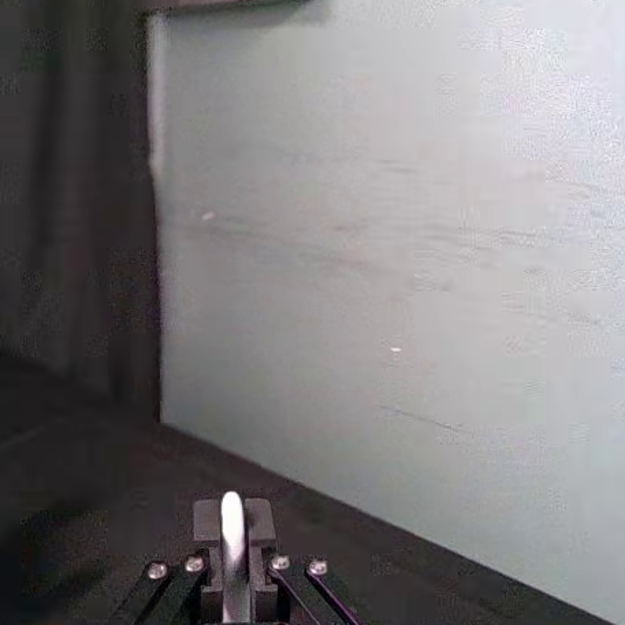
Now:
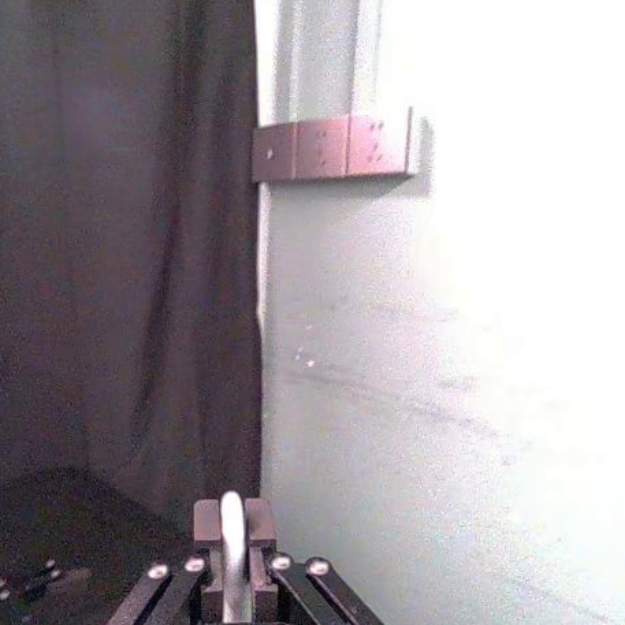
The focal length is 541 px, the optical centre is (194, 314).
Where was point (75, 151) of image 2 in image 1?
out of view
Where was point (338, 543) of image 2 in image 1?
[238, 394]
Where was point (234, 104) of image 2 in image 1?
out of view
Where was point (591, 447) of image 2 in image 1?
[469, 278]
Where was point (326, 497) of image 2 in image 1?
[226, 351]
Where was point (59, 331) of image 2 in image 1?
out of view
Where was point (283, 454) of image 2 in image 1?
[184, 313]
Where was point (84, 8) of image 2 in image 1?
out of view
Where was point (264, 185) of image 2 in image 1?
[158, 15]
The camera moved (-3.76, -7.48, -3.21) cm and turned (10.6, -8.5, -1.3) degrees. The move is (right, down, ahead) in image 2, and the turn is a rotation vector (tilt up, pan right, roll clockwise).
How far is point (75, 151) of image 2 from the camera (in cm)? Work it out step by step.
Match in image 1: out of view, so can't triangulate
Depth ≈ 77.8 cm
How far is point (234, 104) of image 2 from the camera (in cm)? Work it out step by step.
Match in image 1: out of view, so can't triangulate
Depth ≈ 85.6 cm
